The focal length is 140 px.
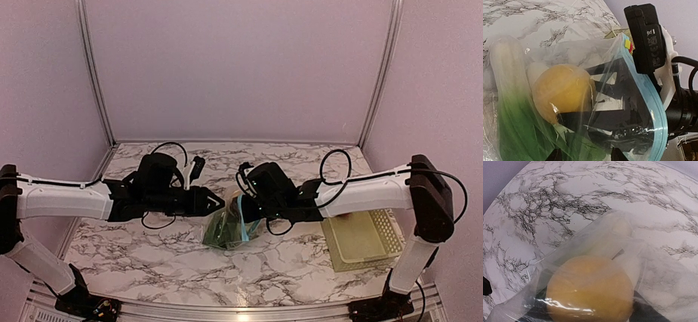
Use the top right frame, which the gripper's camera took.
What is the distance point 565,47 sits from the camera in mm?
334

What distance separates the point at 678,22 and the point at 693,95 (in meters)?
0.550

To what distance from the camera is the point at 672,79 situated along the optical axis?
0.336ft

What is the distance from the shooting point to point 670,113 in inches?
5.09

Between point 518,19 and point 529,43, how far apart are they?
0.235ft

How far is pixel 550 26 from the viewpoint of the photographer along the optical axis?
0.335 meters

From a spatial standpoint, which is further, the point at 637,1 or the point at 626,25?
the point at 626,25

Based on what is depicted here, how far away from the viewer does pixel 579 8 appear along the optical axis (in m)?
0.461

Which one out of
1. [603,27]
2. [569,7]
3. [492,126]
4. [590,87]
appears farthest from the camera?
[603,27]

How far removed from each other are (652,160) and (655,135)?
0.027 metres

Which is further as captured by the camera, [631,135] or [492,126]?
[492,126]

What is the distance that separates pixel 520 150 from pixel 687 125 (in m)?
0.204

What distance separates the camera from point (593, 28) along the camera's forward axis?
465mm

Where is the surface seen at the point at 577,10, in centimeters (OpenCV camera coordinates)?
(-4.5, -24.4, 44.8)

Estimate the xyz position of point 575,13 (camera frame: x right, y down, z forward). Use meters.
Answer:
(-0.047, -0.225, 0.434)

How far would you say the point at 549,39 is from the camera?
1.040 feet

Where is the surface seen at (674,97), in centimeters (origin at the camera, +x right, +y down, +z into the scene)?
(9.0, 1.8, 13.3)

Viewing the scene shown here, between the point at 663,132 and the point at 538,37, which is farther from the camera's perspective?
the point at 538,37

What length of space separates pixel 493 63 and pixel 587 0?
1.602 ft

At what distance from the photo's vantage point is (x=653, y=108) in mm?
104

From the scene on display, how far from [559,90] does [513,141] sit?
9.5 centimetres

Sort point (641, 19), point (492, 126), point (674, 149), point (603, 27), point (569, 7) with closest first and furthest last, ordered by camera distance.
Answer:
point (641, 19) < point (492, 126) < point (569, 7) < point (603, 27) < point (674, 149)

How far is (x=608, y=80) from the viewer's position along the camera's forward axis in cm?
15.9
